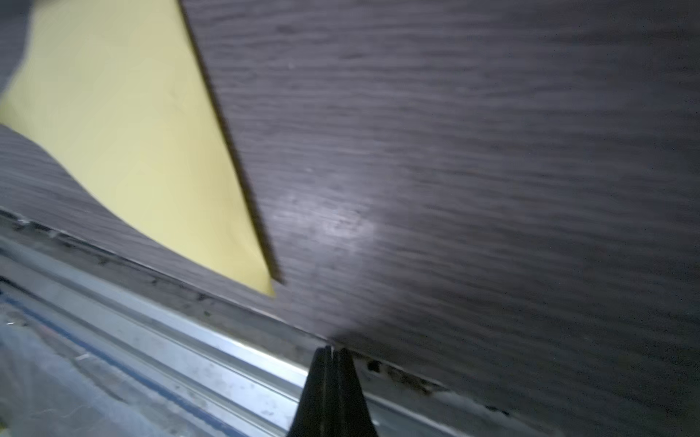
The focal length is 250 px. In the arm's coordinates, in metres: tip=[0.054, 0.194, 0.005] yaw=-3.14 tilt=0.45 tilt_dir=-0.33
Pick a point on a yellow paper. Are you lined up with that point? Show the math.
Yellow paper: at (105, 97)
Spot straight below the gripper: (340, 359)
Gap right in the picture ≈ -0.097 m
Gap up in the picture ≈ 0.090 m
Picture right, in the arm's axes = (cos(yaw), sin(yaw)) = (cos(-3.14), sin(-3.14)) = (-1.000, -0.002)
Picture up, in the arm's axes = (-sin(yaw), cos(yaw)) = (0.002, -1.000)
Move = gap right · picture right + gap up · picture up = -0.097 · (-1.000, -0.002) + 0.090 · (0.002, -1.000) = (0.097, -0.090) m
Goal = tip + move = (0.054, 0.194) + (0.097, -0.090) = (0.151, 0.104) m
Length of the move = √(0.097² + (-0.090)²) = 0.132 m
Lined up (within 0.02 m)? 0.132 ≥ 0.02, so no
